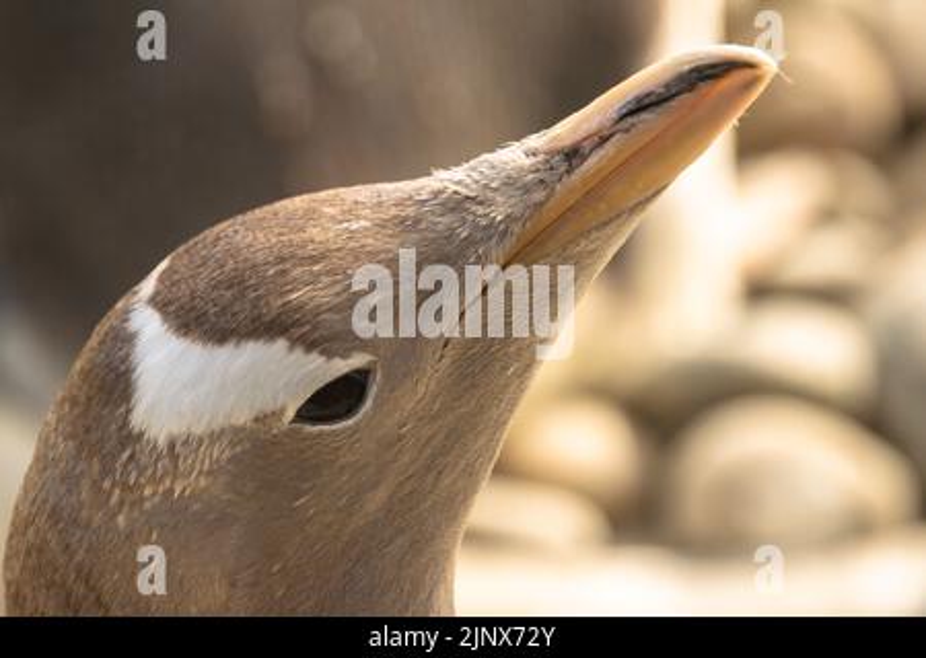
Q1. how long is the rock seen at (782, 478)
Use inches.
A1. about 3.5 inches

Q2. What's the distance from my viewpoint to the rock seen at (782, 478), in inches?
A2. about 40.2 inches

